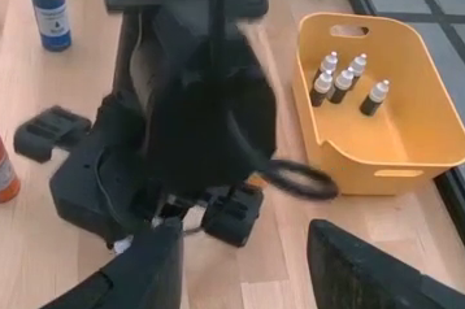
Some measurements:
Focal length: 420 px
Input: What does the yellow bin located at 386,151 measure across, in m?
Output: Somewhere near 0.161 m.
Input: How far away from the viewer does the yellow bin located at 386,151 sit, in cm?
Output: Close to 47.8 cm.
